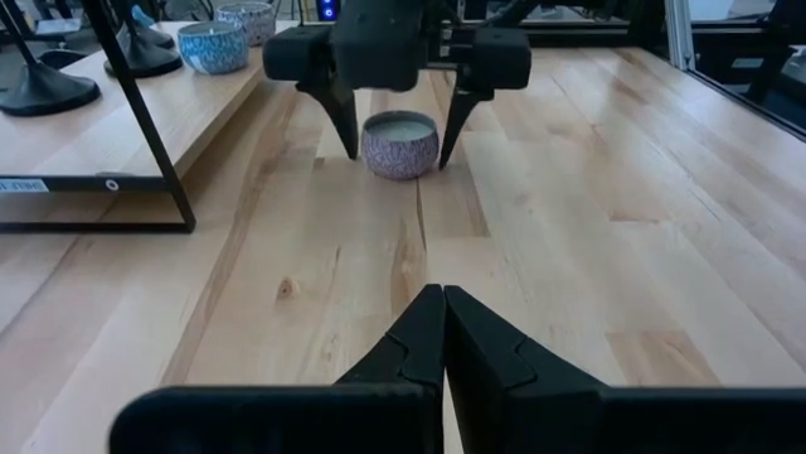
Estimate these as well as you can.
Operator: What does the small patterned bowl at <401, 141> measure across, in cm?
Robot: approx. 6.0 cm
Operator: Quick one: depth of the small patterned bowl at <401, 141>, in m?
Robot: approx. 0.304 m
